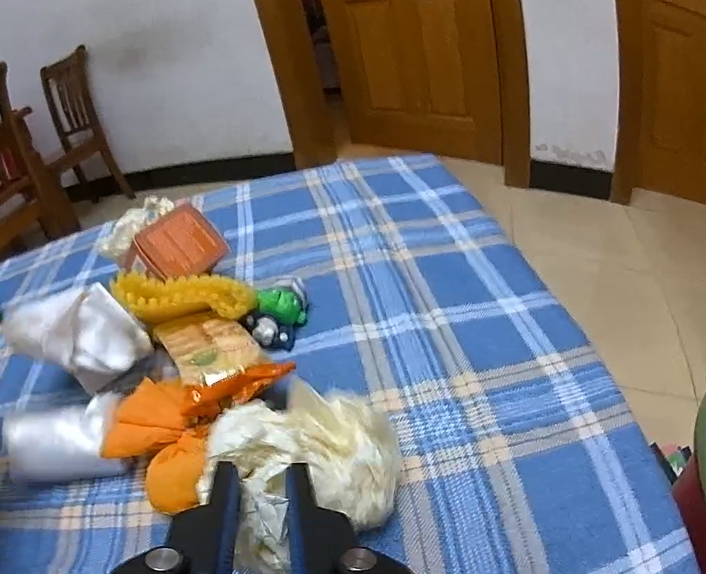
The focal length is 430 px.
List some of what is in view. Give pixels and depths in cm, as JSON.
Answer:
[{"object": "table", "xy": [450, 304], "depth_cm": 24.1}, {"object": "crumpled cream paper wad", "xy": [311, 450], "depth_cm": 12.2}]

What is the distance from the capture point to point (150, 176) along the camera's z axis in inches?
82.68

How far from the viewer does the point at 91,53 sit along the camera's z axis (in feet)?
5.468

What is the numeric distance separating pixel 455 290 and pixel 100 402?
0.199 metres

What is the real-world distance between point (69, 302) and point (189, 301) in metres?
0.067

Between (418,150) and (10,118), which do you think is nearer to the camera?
(10,118)

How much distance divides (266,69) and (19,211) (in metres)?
1.105

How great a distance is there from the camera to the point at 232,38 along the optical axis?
1565 millimetres

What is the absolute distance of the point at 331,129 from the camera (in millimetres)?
2016

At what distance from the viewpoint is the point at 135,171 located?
210.2cm

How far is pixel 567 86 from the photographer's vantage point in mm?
1345

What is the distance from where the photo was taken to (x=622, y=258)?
1.229 meters

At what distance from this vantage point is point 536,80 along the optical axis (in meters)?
1.372

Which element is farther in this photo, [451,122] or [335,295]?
[451,122]

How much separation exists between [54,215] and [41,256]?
3.986 feet

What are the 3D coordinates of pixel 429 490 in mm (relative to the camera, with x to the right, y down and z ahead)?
(32, 76, 153)

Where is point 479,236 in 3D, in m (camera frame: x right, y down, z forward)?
(0.090, -0.037, 0.297)

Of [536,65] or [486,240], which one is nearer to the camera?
[486,240]
